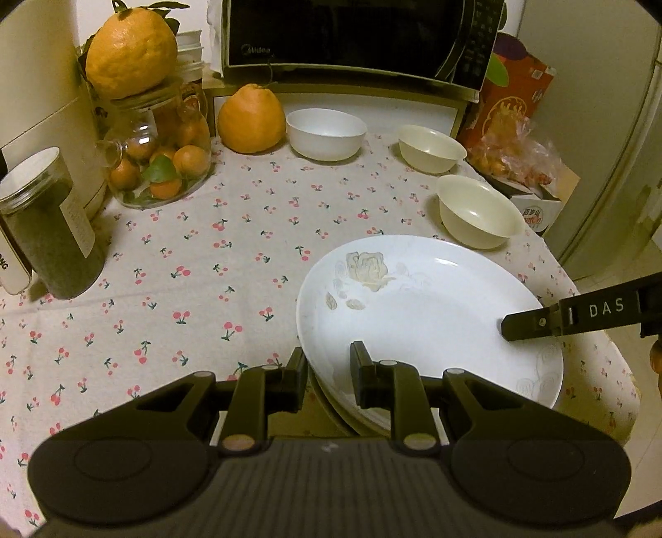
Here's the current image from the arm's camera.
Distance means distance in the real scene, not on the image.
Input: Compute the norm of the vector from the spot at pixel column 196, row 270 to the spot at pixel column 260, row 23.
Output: ~342 millimeters
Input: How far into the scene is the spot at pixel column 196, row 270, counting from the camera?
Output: ~255 millimeters
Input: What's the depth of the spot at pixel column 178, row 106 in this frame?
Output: ~279 millimeters
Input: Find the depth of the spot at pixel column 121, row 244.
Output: ~265 millimeters
